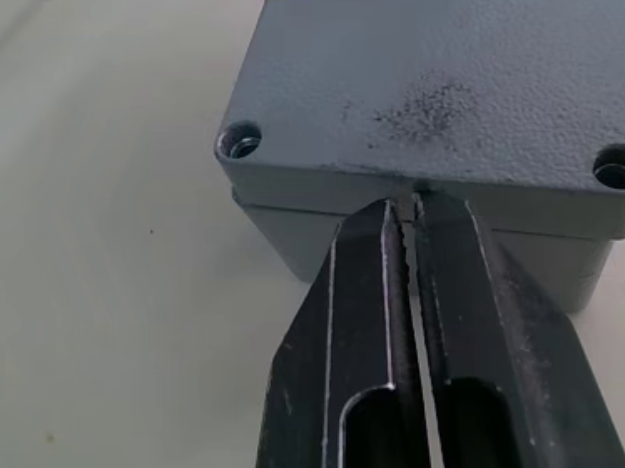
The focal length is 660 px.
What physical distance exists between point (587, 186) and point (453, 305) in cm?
3.0

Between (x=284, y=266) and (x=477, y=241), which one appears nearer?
(x=477, y=241)

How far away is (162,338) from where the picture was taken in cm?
15.5

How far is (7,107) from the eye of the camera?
198 millimetres

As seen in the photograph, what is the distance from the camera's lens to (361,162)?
0.099m

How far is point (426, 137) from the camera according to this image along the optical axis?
98 mm

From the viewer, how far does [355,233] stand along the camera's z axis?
3.81 inches

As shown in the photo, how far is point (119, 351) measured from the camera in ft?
0.511

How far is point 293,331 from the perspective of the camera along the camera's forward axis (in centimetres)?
8.2

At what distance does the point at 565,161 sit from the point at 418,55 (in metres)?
0.030

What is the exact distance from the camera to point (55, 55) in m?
0.203

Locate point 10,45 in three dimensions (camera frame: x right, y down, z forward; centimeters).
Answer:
(-9.4, -5.9, 20.9)

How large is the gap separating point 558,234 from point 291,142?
0.045 m

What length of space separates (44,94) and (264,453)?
0.530 ft

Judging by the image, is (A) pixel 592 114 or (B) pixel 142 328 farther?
(B) pixel 142 328

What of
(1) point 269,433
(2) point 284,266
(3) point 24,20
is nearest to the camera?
(1) point 269,433

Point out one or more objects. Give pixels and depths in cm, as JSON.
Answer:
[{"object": "lid", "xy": [457, 39], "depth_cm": 10.5}]

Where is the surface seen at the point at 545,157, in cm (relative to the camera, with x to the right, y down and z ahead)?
(3.4, -1.1, 9.1)
